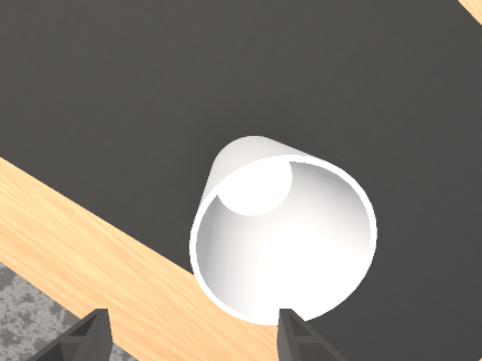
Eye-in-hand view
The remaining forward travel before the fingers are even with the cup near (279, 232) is 132 millimetres.
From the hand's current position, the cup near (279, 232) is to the right.
